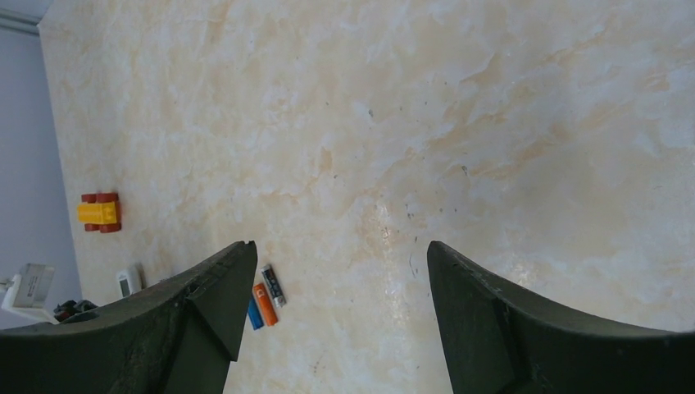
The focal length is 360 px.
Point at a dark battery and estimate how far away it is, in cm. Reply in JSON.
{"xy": [266, 271], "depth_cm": 35.0}
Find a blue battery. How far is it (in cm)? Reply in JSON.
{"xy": [254, 322], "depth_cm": 36.6}
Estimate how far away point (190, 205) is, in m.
0.43
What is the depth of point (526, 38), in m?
0.20
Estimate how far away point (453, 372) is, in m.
0.12
